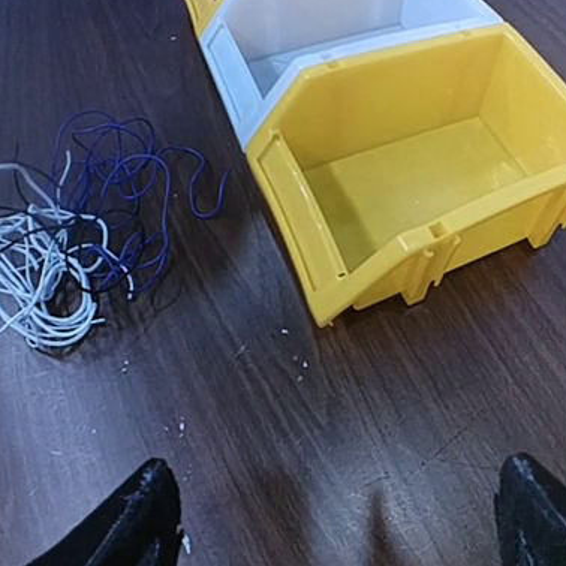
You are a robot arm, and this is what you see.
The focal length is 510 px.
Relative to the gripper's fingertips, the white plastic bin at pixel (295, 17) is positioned 3.0 cm left, 7.9 cm up and 33.6 cm forward.
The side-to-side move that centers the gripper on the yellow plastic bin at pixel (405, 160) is 4.6 cm right.
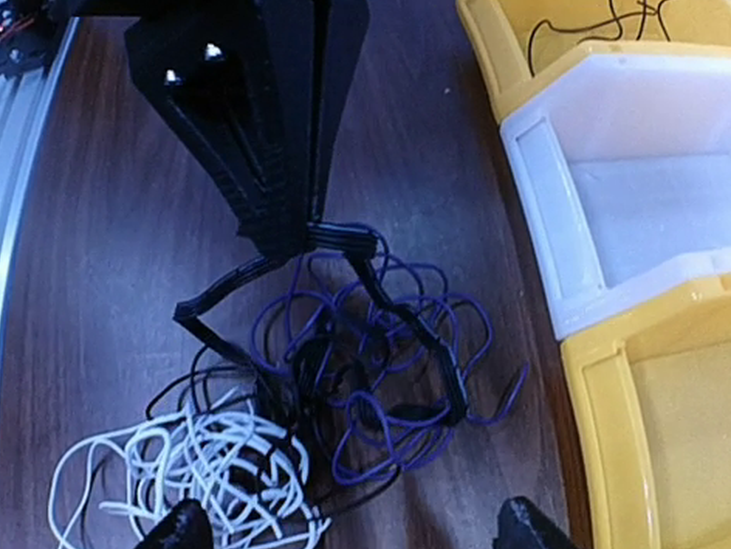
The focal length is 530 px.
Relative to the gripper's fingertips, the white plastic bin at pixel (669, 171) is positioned 19.7 cm right, 1.9 cm up and 21.3 cm forward.
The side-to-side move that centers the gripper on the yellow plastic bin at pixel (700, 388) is 17.7 cm right.
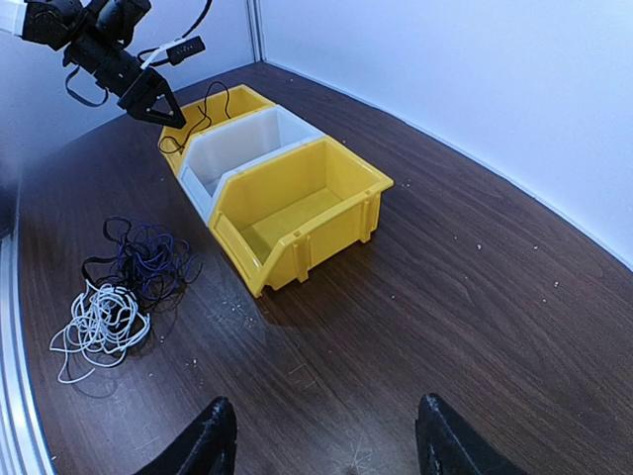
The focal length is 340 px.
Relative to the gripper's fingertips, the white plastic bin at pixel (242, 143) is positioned 11.9 cm left, 2.0 cm up and 42.8 cm forward.
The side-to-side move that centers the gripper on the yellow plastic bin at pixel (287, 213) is 4.6 cm left.
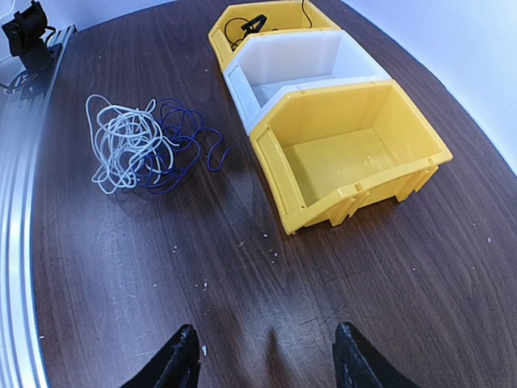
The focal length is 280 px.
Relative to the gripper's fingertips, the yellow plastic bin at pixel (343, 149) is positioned 9.7 cm right, 0.6 cm up and 25.4 cm forward.
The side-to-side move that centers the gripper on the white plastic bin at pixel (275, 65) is 1.6 cm right.
